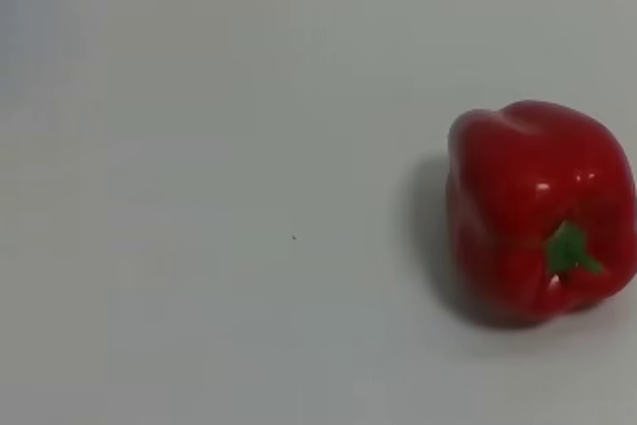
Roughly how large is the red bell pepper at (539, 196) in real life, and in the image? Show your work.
Actual size: about 8.8 cm
Endpoints: (529, 103), (553, 314)
Apparent size = sqrt((553 - 529)^2 + (314 - 103)^2) = 212 px
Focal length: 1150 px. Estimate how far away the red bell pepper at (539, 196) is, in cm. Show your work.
Depth = focal length * actual size / apparent size = 1150 * 8.8 / 212 = 47.7 cm
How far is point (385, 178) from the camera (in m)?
0.515
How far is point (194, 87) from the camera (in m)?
0.553
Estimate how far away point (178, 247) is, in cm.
49.0
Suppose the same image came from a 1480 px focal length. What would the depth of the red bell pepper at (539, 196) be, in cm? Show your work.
Depth = focal length * actual size / apparent size = 1480 * 8.8 / 212 = 61.4 cm
